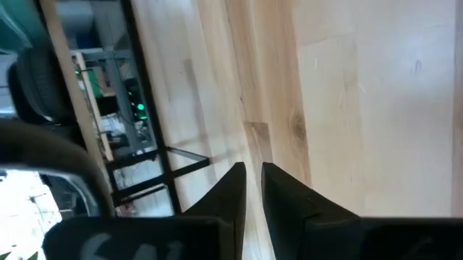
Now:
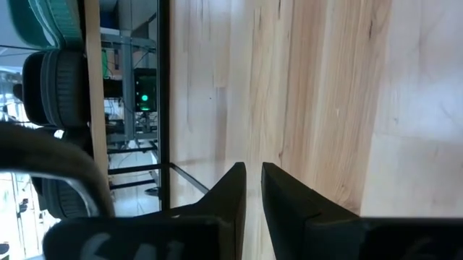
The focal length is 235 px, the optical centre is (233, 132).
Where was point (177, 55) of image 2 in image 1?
[147, 44]
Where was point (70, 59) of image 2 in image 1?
[40, 52]
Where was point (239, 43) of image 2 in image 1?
[190, 11]
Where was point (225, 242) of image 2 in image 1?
on the gripper
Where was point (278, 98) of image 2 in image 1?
[228, 47]
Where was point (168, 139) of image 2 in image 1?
[159, 126]
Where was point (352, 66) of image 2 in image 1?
out of view
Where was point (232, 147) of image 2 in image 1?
[207, 108]
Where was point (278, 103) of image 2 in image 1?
[228, 51]
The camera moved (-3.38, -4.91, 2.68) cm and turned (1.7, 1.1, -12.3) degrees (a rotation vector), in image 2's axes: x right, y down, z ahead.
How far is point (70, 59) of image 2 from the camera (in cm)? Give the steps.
Match in image 1: (40, 52)
Lens distortion: small
With the camera's turn undone = (40, 52) rotated by (-1.7, -1.1, 12.3) degrees = (56, 19)
Parallax in y = 19 - 59 = -40 px
Pixels from centre = 19 - 132 = -113 px
Depth = (focal length * move down - pixels from centre * move ahead) / parallax = (235 * (-4.91) - (-113) * 2.68) / (-40) = (-1153.85 - (-302.84)) / (-40) = -851.01 / (-40) = 21.3 cm
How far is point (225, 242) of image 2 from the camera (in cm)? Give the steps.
Match in image 1: it moves with the camera, so can't triangulate
Estimated depth ≈ 3.7 cm
